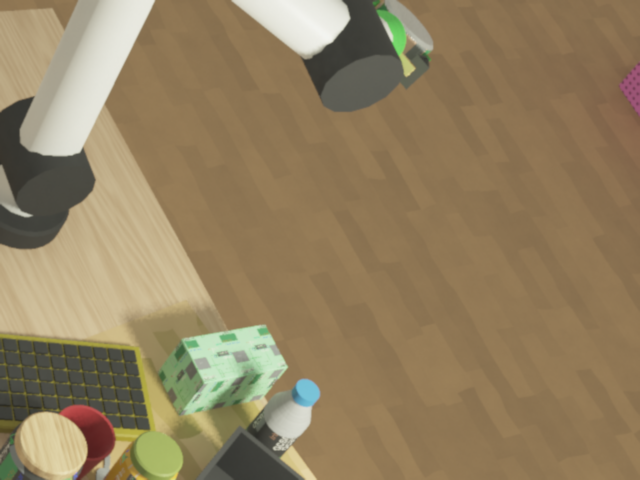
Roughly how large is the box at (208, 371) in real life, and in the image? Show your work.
Real size ≈ 14.7 cm
Edges: (162, 381), (281, 356)
Size in the image = √((281 − 162)² + (381 − 356)²) = 122 px
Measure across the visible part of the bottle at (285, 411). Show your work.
Real size ≈ 5.3 cm
Edges: (270, 399), (305, 428)
Size in the image = √((305 − 270)² + (428 − 399)²) = 45 px
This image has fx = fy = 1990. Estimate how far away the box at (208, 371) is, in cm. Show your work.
Depth = focal length × real size / size in the image = 1990 × 14.7 / 122 = 239.8 cm
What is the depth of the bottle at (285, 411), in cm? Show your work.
Depth = focal length × real size / size in the image = 1990 × 5.3 / 45 = 234.4 cm
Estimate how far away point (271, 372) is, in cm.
239.6
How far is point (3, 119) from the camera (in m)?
2.362
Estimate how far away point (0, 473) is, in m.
2.113
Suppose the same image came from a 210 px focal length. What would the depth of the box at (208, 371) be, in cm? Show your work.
Depth = focal length × real size / size in the image = 210 × 14.7 / 122 = 25.3 cm
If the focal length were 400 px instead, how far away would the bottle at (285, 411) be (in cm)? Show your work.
Depth = focal length × real size / size in the image = 400 × 5.3 / 45 = 47.1 cm
